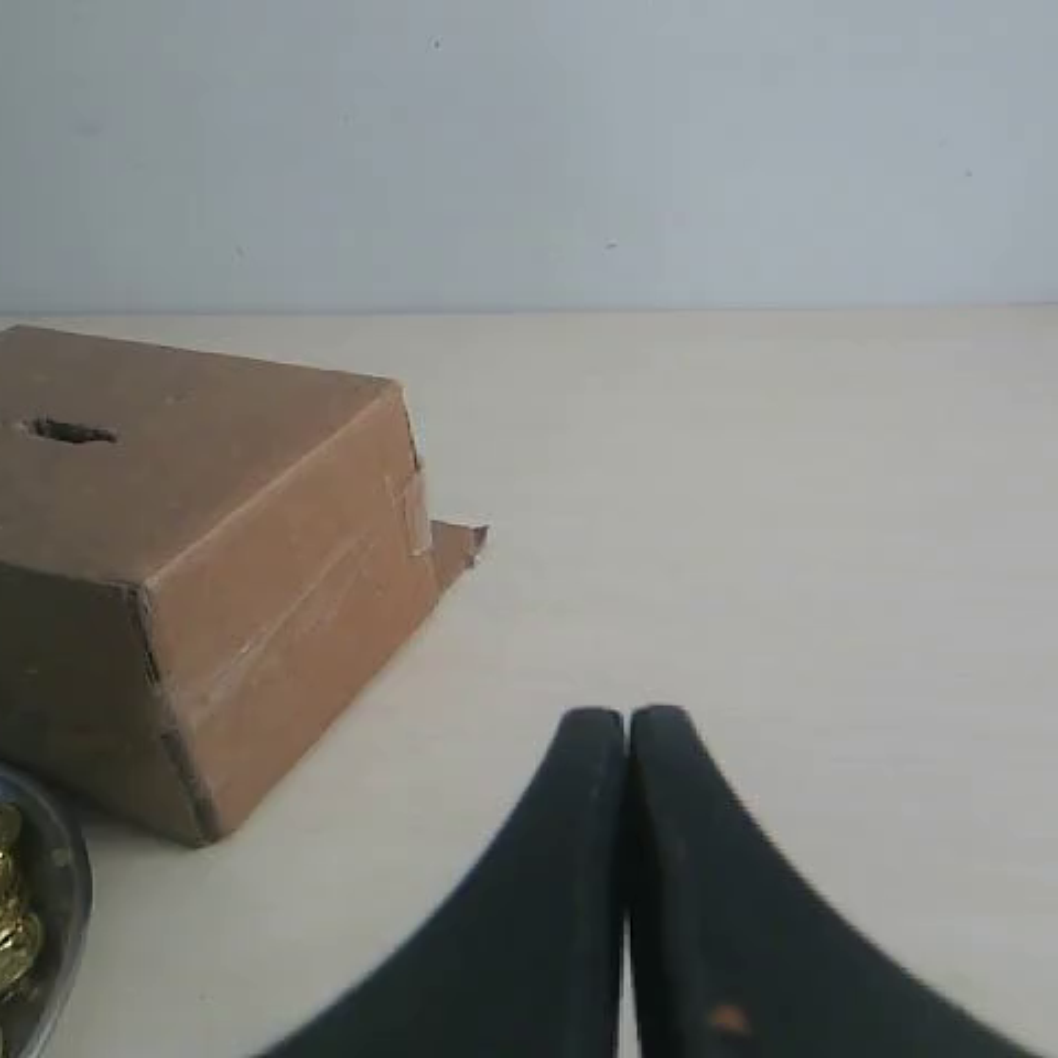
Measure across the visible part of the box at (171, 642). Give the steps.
Actual size ≈ 17.2 cm
Edge pixels: (145, 828), (214, 352)
Apparent size = sqrt((214 - 145)^2 + (828 - 352)^2) = 481 px
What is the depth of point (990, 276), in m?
0.659
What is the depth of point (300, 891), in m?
0.334
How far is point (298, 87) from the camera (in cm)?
64.4
